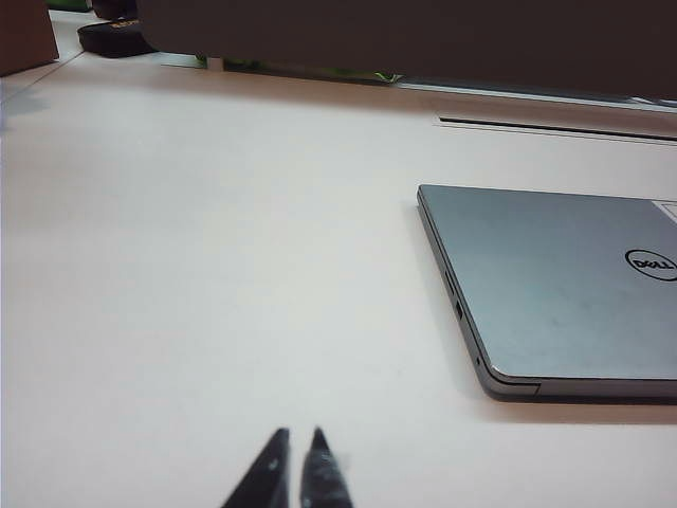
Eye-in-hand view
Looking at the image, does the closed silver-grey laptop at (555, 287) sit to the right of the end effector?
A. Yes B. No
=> A. Yes
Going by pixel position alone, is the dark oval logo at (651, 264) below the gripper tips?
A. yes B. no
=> B. no
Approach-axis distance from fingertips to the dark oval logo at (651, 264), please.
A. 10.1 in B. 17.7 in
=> A. 10.1 in
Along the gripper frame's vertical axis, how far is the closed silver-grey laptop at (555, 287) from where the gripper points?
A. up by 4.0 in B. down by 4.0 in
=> B. down by 4.0 in
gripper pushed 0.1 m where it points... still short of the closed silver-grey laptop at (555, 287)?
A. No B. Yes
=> B. Yes
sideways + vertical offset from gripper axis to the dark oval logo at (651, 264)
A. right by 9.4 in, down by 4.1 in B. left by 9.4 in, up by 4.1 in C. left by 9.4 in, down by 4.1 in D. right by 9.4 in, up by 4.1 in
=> A. right by 9.4 in, down by 4.1 in
